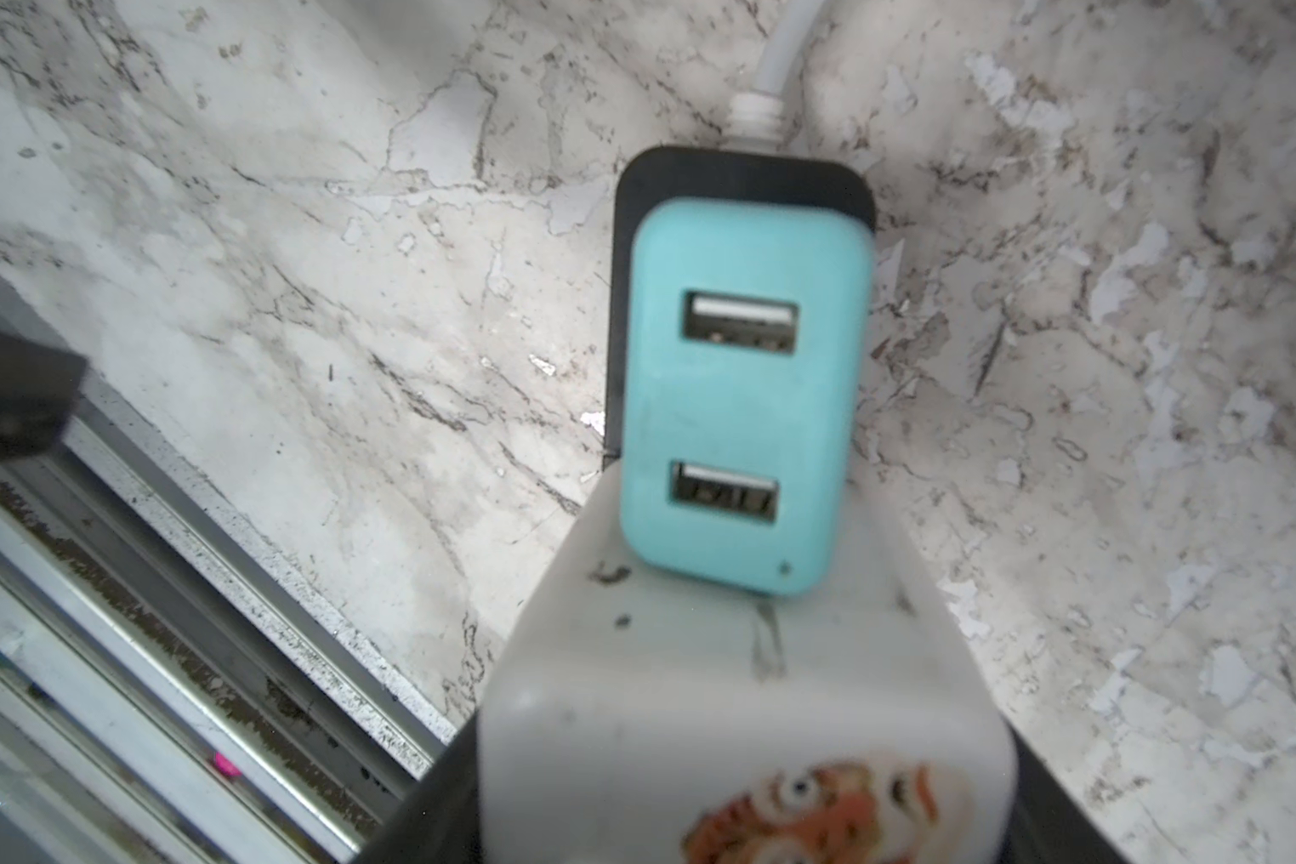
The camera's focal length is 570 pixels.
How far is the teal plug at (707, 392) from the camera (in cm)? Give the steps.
True size ≈ 2.6 cm
Opposite edges: (625, 385), (854, 406)
Size in pixels = √((854 − 625)² + (406 − 385)²) = 230 px
Depth = focal length × true size ÷ size in pixels = 570 × 2.6 ÷ 230 = 6.4 cm
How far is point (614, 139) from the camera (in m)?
0.135
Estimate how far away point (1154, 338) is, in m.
0.132
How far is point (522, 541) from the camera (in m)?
0.161
